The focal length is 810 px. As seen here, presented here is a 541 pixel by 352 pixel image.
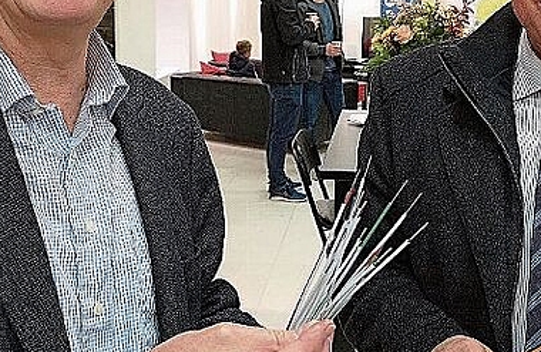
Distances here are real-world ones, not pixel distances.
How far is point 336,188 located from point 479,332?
194cm

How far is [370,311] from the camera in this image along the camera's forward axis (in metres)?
1.33

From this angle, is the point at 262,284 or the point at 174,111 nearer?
the point at 174,111

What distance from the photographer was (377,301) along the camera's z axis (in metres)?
1.32

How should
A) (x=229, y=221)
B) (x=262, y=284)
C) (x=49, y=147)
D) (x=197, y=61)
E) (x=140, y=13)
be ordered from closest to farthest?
(x=49, y=147)
(x=262, y=284)
(x=229, y=221)
(x=140, y=13)
(x=197, y=61)

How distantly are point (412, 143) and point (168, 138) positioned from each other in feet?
1.33

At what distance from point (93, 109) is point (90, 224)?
166 mm

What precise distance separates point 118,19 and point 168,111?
5.49 m

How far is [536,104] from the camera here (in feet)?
4.19

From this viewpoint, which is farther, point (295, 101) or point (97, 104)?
point (295, 101)

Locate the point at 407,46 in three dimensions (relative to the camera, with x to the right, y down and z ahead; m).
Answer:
(0.70, -0.66, 4.03)

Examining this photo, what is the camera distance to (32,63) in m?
1.03

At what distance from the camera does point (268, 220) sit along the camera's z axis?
5708 mm

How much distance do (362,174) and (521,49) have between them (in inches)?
13.6

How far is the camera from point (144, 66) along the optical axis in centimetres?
711

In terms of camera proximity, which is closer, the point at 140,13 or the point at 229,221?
the point at 229,221

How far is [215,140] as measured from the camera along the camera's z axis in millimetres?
8642

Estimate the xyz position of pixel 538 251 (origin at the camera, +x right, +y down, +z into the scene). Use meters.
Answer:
(0.41, 0.12, 1.23)

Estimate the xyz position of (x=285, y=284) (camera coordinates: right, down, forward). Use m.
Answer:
(0.09, 0.60, 4.54)

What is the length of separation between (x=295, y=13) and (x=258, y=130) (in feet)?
7.21

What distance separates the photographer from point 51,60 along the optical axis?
3.41ft

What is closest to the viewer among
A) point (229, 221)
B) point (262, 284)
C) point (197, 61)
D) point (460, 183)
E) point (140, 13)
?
point (460, 183)

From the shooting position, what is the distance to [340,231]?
1.07 m
